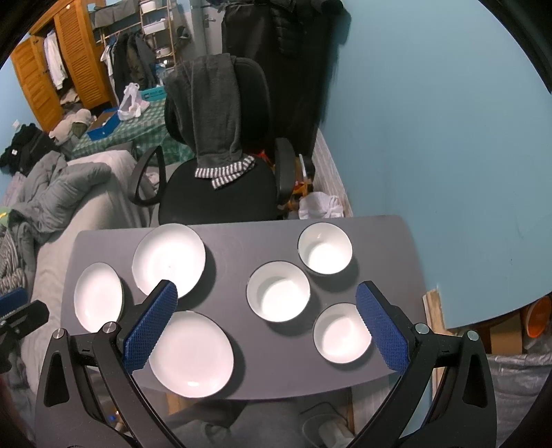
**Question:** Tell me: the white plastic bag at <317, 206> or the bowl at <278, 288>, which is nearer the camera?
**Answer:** The bowl.

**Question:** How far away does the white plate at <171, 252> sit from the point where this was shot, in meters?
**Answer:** ~0.424 m.

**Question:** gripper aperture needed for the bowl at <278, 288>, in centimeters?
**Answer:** ~11.2 cm.

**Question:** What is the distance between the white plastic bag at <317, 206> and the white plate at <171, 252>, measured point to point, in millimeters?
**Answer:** ~641 mm.

